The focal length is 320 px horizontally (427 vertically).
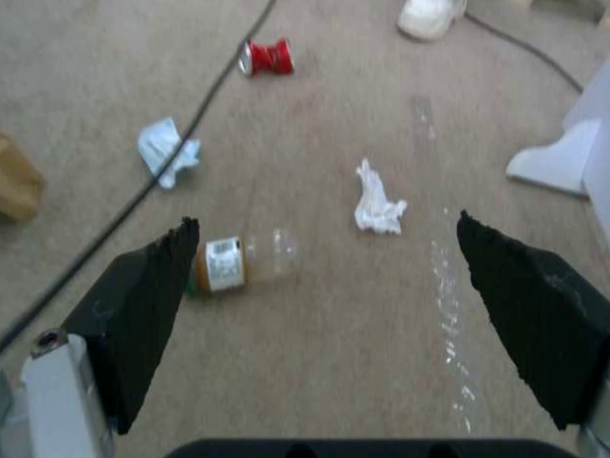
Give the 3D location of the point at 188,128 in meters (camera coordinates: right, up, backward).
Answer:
(-0.216, 0.140, -0.594)

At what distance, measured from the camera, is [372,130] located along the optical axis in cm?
65.2

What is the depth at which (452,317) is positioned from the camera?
473 mm

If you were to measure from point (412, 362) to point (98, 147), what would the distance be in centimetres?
56.9

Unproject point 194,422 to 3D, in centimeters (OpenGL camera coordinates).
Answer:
(-12.9, -16.9, -37.0)

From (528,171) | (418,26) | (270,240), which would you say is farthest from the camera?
(418,26)

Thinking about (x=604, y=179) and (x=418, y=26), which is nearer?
(x=604, y=179)

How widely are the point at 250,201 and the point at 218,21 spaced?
0.445m

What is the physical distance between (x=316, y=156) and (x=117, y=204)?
33.8 centimetres

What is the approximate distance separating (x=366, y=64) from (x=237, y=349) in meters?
0.592

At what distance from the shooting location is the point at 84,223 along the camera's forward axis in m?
0.477

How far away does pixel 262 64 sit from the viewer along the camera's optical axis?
68.3 cm

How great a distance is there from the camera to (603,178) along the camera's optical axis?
1.862ft

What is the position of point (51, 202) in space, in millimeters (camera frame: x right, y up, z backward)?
(-389, 31, -487)

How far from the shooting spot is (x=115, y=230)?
0.476m

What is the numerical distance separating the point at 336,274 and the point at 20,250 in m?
0.450

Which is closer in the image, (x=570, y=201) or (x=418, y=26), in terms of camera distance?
(x=570, y=201)

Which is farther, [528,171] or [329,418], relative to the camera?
[528,171]

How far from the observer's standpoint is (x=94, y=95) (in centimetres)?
60.7

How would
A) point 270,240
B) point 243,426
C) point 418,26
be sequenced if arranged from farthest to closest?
point 418,26 → point 270,240 → point 243,426

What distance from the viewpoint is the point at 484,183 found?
2.022 feet

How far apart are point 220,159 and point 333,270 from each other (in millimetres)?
253

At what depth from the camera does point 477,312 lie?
0.481 meters
